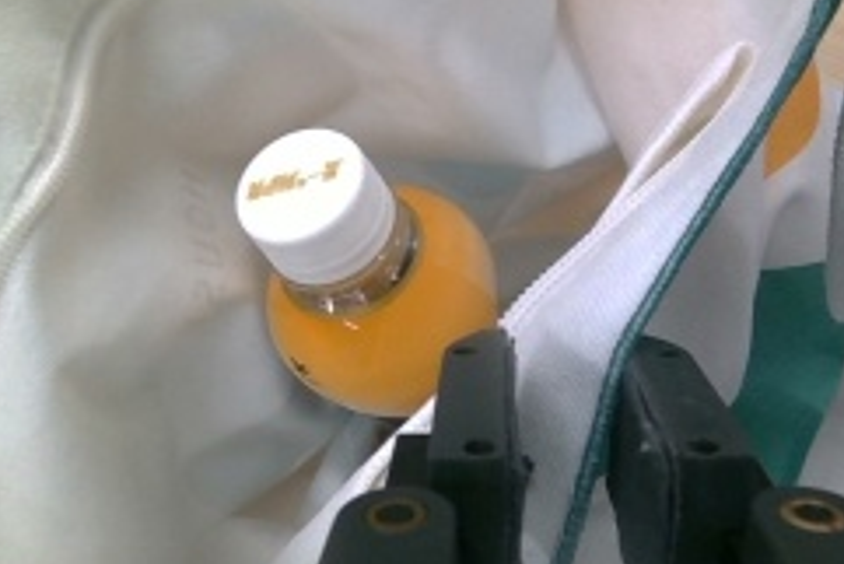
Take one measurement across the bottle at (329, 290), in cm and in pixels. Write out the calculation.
Physical size ≈ 5.2 cm
Edges: (280, 348), (419, 186)
Size in pixels = √((419 − 280)² + (348 − 186)²) = 213 px
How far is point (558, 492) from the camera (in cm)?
10.6
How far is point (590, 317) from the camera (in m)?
0.111
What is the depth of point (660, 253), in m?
0.100
